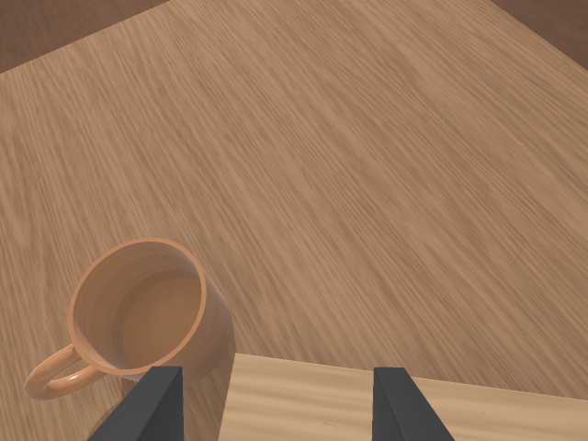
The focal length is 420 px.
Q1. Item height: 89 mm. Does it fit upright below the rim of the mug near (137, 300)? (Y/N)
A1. N

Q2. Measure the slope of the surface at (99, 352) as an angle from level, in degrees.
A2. 90°

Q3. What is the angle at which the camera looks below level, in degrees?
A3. 62°

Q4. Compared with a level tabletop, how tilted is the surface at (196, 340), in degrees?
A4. 90°

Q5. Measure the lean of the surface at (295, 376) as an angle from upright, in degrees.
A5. 90°

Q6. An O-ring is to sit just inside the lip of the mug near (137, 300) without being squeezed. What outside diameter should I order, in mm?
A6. 66 mm

